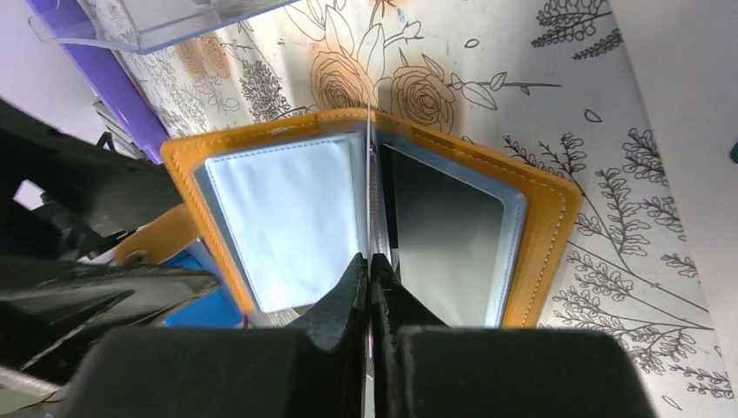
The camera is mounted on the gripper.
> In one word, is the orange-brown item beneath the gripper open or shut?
Open
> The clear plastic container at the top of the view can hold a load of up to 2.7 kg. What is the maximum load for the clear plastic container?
The clear plastic container can hold up to 2.7 kg.
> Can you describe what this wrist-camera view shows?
A black gripper reaches toward an orange-brown wallet-like item with light blue-grey inner panels. It rests on a pale surface printed with line-drawn flowers and leafy sprigs. Part of a clear plastic container shows at the top, and a blurry dark object fills the left side.
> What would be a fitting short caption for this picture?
Gripper over an open wallet-like item
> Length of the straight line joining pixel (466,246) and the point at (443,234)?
0.010 m.
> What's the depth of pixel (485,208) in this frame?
0.121 m.
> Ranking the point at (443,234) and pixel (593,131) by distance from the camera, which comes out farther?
The point at (443,234).
